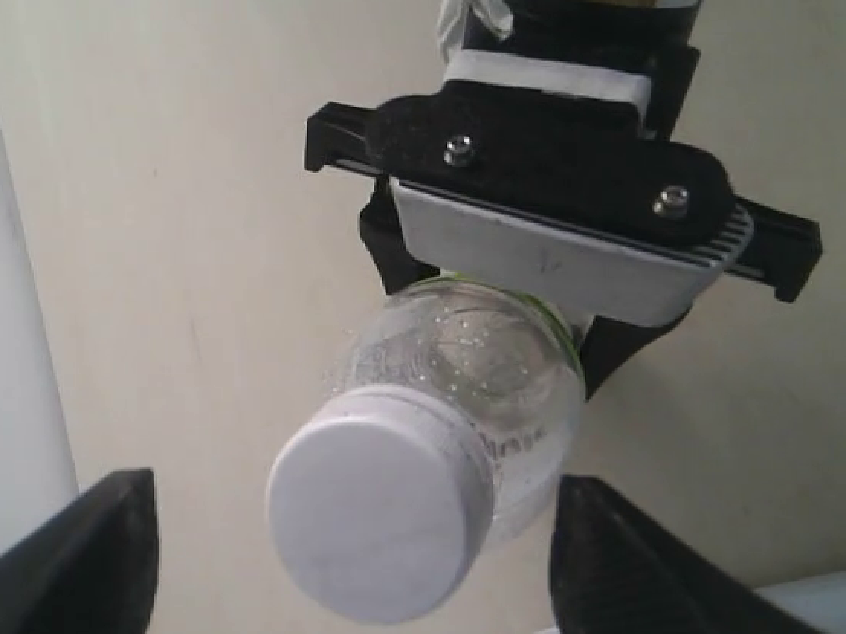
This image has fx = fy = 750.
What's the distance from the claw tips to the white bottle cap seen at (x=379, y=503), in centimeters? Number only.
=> 1
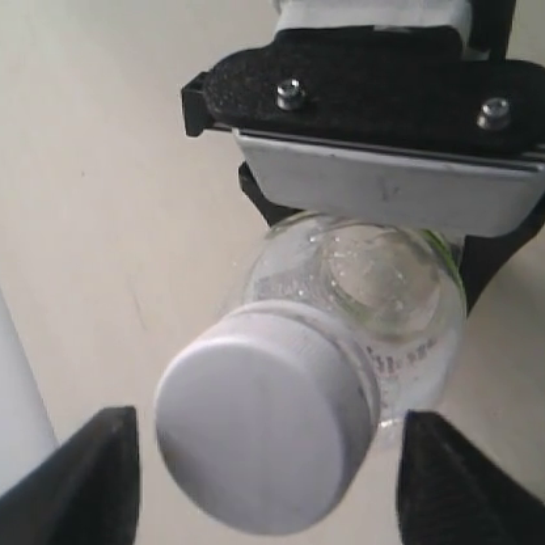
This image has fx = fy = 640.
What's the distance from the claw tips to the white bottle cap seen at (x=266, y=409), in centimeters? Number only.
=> 1
